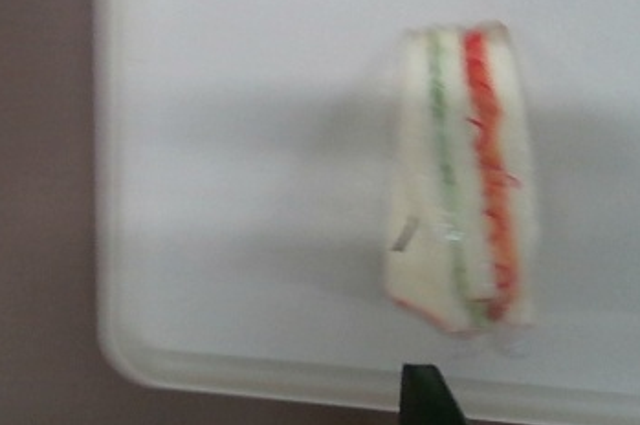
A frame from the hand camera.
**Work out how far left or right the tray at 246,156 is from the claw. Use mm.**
Should be 11 mm to the right.

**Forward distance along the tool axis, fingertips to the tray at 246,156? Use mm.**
Approximately 216 mm.

